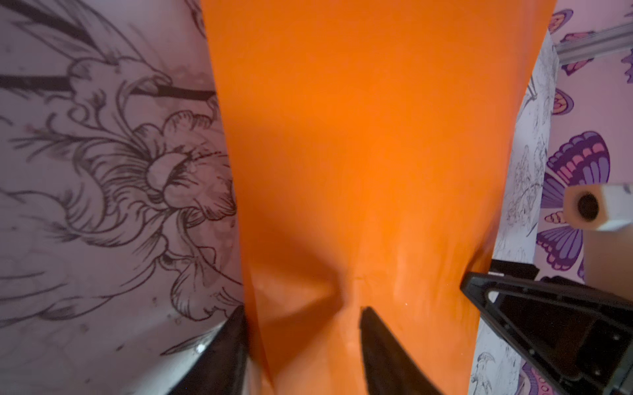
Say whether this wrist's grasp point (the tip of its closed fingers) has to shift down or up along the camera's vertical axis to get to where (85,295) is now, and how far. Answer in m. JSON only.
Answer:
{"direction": "up", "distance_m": 0.019}

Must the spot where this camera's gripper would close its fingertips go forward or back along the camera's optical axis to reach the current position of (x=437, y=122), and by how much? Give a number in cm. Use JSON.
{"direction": "forward", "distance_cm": 1.9}

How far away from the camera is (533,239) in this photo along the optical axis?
48.8 centimetres

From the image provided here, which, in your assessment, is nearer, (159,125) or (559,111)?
(159,125)

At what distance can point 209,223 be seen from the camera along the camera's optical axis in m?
0.093

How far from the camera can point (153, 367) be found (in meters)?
0.085

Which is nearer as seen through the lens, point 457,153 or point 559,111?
point 457,153

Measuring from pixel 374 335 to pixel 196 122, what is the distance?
0.096 m

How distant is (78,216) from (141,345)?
0.161ft

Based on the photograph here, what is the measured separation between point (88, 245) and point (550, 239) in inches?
31.57

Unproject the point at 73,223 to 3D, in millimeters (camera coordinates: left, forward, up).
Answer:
(72, 69, -9)

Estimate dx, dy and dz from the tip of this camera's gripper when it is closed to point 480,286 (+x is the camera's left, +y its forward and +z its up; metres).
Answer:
(-0.115, 0.049, -0.006)

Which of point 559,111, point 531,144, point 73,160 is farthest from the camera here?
point 559,111

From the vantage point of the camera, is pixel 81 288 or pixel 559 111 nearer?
pixel 81 288

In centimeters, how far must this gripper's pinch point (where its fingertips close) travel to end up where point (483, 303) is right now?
13.1

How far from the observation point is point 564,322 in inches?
5.50

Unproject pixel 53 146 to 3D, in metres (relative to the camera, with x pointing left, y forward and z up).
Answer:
(0.074, 0.066, 0.013)

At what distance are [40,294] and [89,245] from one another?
0.055 ft

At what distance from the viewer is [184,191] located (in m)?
0.086

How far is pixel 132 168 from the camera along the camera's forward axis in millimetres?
77

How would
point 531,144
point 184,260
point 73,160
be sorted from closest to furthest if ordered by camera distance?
point 73,160, point 184,260, point 531,144

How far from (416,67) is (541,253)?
710 millimetres

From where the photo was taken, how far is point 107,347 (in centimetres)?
7.7

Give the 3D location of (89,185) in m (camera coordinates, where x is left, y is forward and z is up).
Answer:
(0.068, 0.071, 0.002)

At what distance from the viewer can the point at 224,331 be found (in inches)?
3.01

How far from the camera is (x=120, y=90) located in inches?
2.88

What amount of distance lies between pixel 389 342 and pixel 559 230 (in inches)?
28.45
